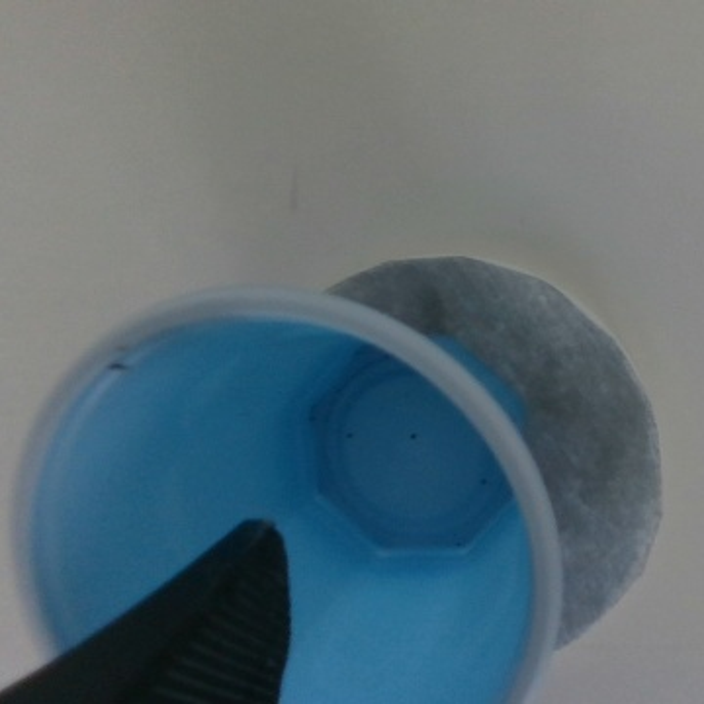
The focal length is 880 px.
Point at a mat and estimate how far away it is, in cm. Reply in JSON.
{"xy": [593, 431], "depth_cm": 18.6}
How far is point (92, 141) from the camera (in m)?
0.188
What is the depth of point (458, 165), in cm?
18.2
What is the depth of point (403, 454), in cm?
18.9
